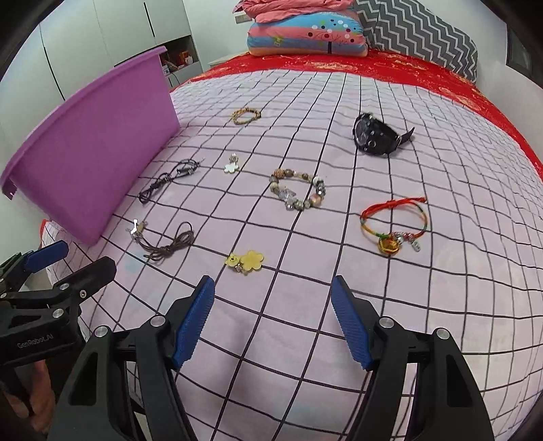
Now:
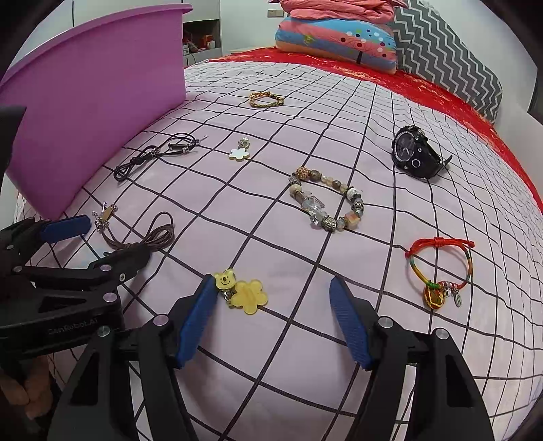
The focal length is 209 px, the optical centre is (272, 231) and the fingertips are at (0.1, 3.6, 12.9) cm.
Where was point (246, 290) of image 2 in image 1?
[248, 259]
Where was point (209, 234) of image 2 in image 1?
[218, 229]
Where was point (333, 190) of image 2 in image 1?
[303, 181]
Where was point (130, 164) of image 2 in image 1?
[150, 189]
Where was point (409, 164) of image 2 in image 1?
[367, 146]
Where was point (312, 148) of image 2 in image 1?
[285, 151]
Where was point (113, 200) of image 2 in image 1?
[143, 218]
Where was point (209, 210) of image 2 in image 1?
[216, 212]
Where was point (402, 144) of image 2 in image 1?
[360, 130]
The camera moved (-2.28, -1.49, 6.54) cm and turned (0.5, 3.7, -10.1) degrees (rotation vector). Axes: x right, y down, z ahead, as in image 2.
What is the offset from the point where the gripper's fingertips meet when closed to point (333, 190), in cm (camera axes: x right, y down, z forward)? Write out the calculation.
Match in image 1: (303, 181)
Lens distortion: small
Without the rotation = (303, 181) rotated by (-0.5, -3.7, 10.1) degrees = (297, 188)
Disparity in x = 297 − 333 = -36 px
Pixels from centre = 297 − 272 = 25 px
Depth = (focal length × move right − pixels from centre × move ahead) ÷ disparity = (209 × (-2.28) − 25 × 6.54) ÷ (-36) = (-476.52 − 163.5) ÷ (-36) = -640.02 ÷ (-36) = 17.8 cm
Right of the camera ≈ 5.4 cm
Down from the camera ≈ -3.6 cm
From the fingertips = (right, down, depth) − fingertips = (5.4, -3.6, 17.8) − (0.1, 3.6, 12.9) = (5.3, -7.2, 4.9) cm
If I closed now, would that point be between the fingertips? no
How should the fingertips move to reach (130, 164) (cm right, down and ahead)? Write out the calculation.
Match in image 1: (150, 189)
Lens distortion: too large to triangulate
Estimated depth ≈ 17.3 cm
Right of the camera ≈ -14.9 cm
Down from the camera ≈ -7.0 cm
From the fingertips = (right, down, depth) − fingertips = (-14.9, -7.0, 17.3) − (0.1, 3.6, 12.9) = (-15.0, -10.6, 4.4) cm
If I closed now, would that point be between the fingertips? no
